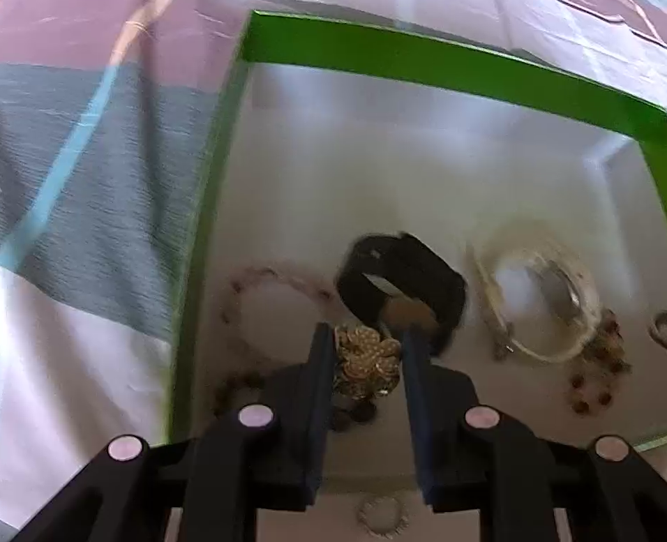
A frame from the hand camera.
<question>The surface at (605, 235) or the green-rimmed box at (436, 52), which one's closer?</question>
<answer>The green-rimmed box at (436, 52).</answer>
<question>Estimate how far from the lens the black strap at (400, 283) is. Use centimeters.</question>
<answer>Roughly 15.5 centimeters.</answer>
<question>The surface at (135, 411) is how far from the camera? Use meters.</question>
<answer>Roughly 0.179 meters.</answer>
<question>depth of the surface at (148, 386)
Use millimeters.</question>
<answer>Roughly 185 millimeters.</answer>
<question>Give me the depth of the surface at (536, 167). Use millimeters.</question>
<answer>Roughly 269 millimeters.</answer>
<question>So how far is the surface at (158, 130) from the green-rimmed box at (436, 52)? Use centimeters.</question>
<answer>Roughly 16.8 centimeters.</answer>
